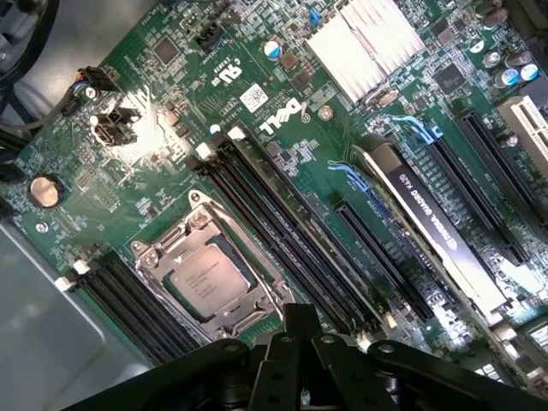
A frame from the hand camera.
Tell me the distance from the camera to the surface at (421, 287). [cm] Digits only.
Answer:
21.1
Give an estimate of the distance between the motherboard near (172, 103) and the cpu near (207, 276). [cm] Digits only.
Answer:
11.0
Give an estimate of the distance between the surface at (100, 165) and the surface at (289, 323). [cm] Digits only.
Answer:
16.6
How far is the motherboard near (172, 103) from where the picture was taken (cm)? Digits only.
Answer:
20.1
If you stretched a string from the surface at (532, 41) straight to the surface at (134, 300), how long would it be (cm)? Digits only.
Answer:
27.9
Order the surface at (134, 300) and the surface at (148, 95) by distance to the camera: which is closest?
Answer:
surface at (148, 95)
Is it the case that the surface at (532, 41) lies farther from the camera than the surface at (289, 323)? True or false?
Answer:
true
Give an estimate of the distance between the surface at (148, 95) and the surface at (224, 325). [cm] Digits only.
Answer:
15.6
